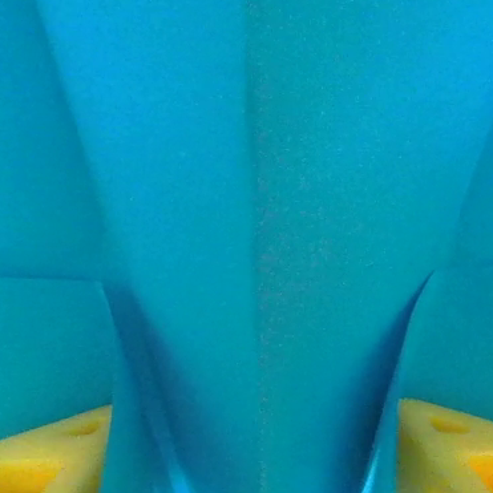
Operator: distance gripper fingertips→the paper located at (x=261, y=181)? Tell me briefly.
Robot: About 53 millimeters from the paper located at (x=261, y=181).
